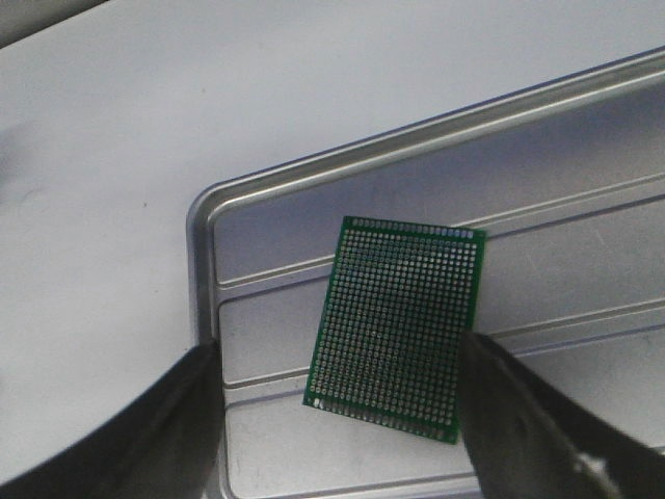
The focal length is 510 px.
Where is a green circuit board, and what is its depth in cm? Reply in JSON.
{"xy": [402, 286], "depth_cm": 20.6}
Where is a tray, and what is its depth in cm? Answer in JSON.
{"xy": [553, 166], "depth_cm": 20.4}
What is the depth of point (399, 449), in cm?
18.9
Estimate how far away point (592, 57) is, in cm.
21.5
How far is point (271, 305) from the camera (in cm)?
22.4
